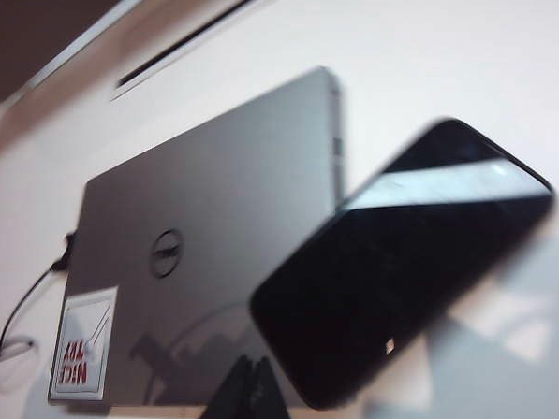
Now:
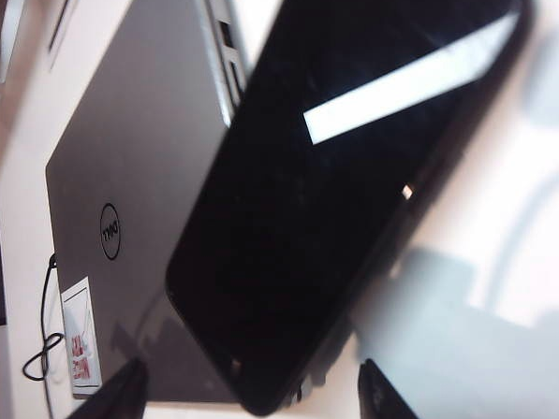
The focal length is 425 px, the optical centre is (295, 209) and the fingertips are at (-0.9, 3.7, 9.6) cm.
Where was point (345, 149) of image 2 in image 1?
[429, 243]
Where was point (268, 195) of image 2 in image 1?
[361, 258]
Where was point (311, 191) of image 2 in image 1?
[398, 263]
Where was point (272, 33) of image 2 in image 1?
[387, 169]
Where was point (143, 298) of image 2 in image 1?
[188, 317]
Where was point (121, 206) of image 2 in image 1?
[188, 235]
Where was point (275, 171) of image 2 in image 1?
[371, 244]
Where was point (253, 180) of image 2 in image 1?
[351, 246]
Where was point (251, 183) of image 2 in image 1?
[349, 248]
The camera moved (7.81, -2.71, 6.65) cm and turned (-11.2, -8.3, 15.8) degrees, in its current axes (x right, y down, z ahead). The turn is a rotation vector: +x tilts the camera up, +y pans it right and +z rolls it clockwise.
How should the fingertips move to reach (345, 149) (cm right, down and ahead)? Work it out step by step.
Same point in image 1: (429, 243)
Lens distortion: small
Corrected for the turn = (429, 243) rotated by (11.2, 8.3, -15.8) degrees = (495, 110)
Shift in x = 495 - 345 = 150 px
Pixels from centre = 495 - 295 = 200 px
Depth = (focal length × move right - pixels from centre × move ahead) / shift = (425 × 7.81 - 200 × 6.65) / 150 = (3319.25 - 1330) / 150 = 1989.25 / 150 = 13.3 cm
Right of the camera = (x - centre x) × depth / focal length = (345 - 295) × 13.3 / 425 = 1.6 cm
Down from the camera = (y - centre y) × depth / focal length = (149 - 209) × 13.3 / 425 = -1.9 cm
Offset = (right, down, depth) - fingertips = (1.6, -1.9, 13.3) - (-0.9, 3.7, 9.6) = (2.5, -5.6, 3.7) cm
Would closing now pinch that exact spot? no
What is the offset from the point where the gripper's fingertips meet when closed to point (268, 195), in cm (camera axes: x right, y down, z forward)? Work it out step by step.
Same point in image 1: (361, 258)
Lens distortion: small
Corrected for the turn = (361, 258) rotated by (11.2, 8.3, -15.8) degrees = (425, 147)
Shift in x = 425 - 268 = 157 px
Pixels from centre = 425 - 295 = 130 px
Depth = (focal length × move right - pixels from centre × move ahead) / shift = (425 × 7.81 - 130 × 6.65) / 157 = (3319.25 - 864.5) / 157 = 2454.75 / 157 = 15.6 cm
Right of the camera = (x - centre x) × depth / focal length = (268 - 295) × 15.6 / 425 = -1.0 cm
Down from the camera = (y - centre y) × depth / focal length = (195 - 209) × 15.6 / 425 = -0.5 cm
Offset = (right, down, depth) - fingertips = (-1.0, -0.5, 15.6) - (-0.9, 3.7, 9.6) = (-0.1, -4.2, 6.0) cm
Would closing now pinch that exact spot? no
